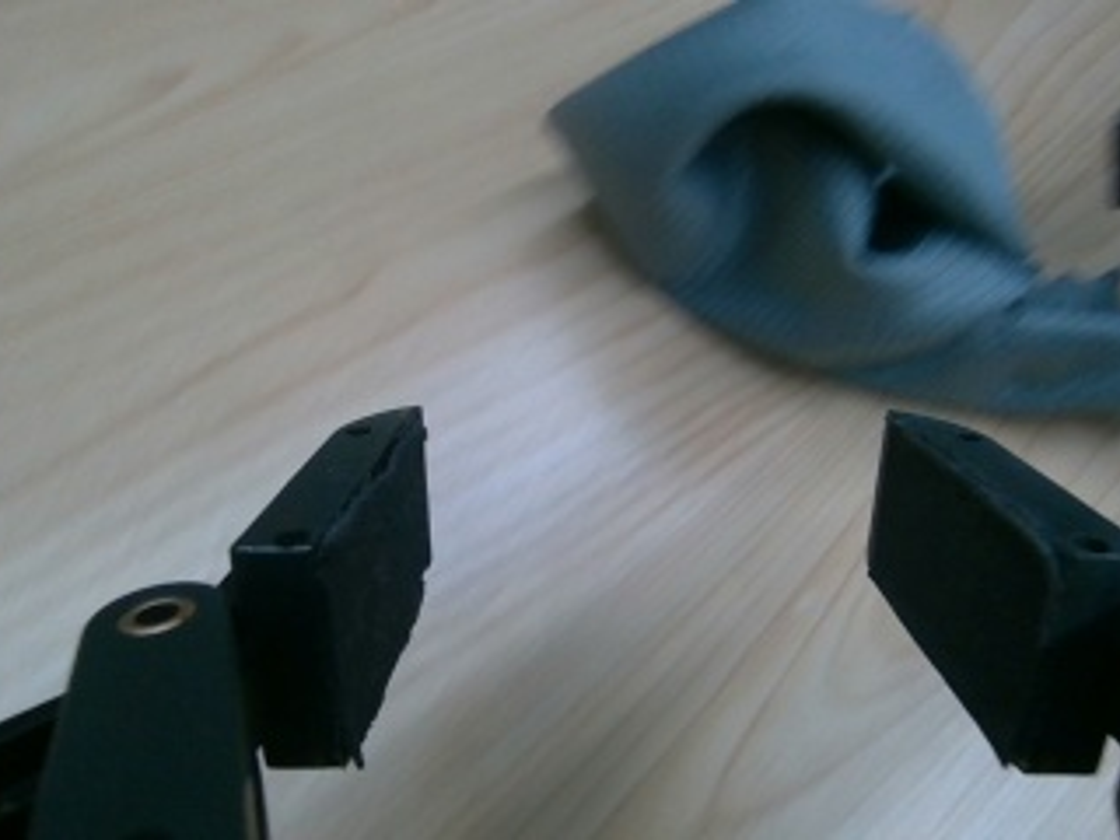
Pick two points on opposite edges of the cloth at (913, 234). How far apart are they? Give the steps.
True size ≈ 6.6 cm
Opposite edges: (794, 365), (1000, 140)
Size in pixels = √((1000 - 794)² + (365 - 140)²) = 305 px
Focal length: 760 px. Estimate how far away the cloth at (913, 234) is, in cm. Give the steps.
Depth = focal length · true size / size in pixels = 760 · 6.6 / 305 = 16.4 cm
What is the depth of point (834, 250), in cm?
15.5
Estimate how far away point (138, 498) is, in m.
0.14
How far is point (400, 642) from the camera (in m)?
0.09
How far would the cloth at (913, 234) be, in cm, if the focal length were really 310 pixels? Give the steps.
Depth = focal length · true size / size in pixels = 310 · 6.6 / 305 = 6.7 cm
